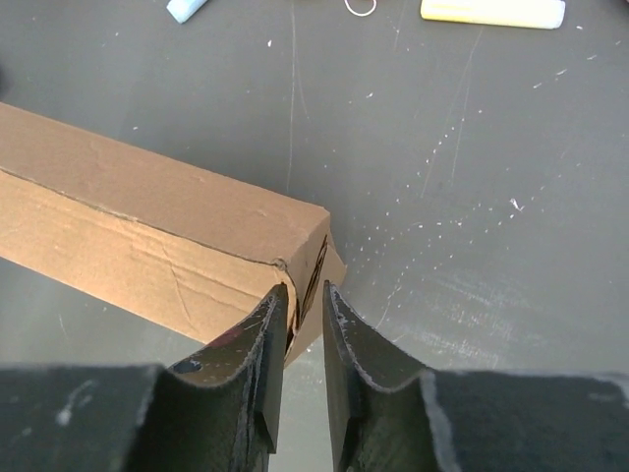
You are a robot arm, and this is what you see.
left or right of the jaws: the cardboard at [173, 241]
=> Left
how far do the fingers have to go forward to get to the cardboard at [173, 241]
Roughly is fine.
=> Roughly 3 cm
